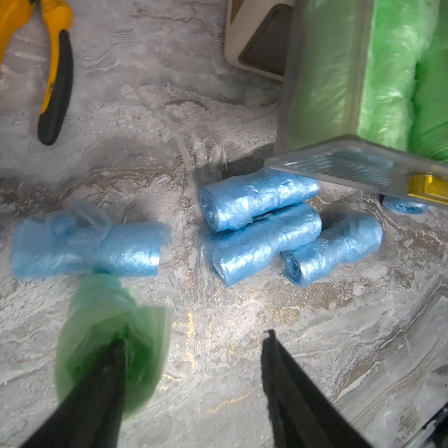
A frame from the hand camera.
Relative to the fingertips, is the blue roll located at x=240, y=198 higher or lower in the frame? The blue roll located at x=240, y=198 is higher in the frame.
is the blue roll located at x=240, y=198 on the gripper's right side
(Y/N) Y
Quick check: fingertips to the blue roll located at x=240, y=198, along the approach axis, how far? 12.2 cm more.
